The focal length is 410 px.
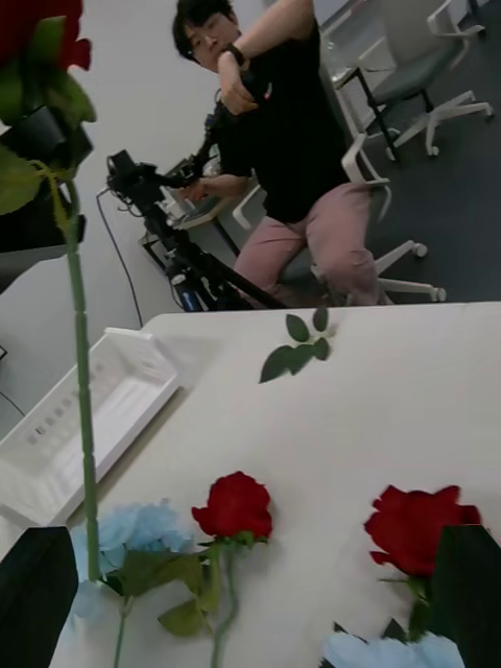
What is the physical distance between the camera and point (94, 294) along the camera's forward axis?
2.47m

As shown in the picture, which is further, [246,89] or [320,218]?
[320,218]

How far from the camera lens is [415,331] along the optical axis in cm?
52.9

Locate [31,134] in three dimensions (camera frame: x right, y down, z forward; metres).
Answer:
(-0.112, -0.106, 0.213)

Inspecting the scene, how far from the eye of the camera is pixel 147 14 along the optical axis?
2.46 m

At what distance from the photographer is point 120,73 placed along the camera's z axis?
2.37 meters

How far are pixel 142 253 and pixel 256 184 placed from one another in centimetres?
115.8

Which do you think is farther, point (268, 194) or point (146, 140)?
point (146, 140)

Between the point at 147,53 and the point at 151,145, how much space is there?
54.5 cm

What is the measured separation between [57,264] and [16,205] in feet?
7.71

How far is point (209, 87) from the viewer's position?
2720mm

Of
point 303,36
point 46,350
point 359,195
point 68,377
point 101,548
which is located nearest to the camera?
point 101,548

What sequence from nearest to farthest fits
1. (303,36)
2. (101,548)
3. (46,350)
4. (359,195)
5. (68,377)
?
1. (101,548)
2. (68,377)
3. (303,36)
4. (359,195)
5. (46,350)

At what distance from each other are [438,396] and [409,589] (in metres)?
0.20

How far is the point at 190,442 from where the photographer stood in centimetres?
64.2

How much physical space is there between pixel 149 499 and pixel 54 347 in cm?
198.3

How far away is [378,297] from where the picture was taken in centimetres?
164.2

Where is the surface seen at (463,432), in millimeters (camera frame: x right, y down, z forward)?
(211, 94, 393)

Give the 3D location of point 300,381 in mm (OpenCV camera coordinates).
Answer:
(79, 67, 594)

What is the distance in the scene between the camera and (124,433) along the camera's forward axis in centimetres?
69.5

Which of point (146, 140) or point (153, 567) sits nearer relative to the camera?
point (153, 567)

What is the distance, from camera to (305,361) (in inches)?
24.25

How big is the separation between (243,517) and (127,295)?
2348mm
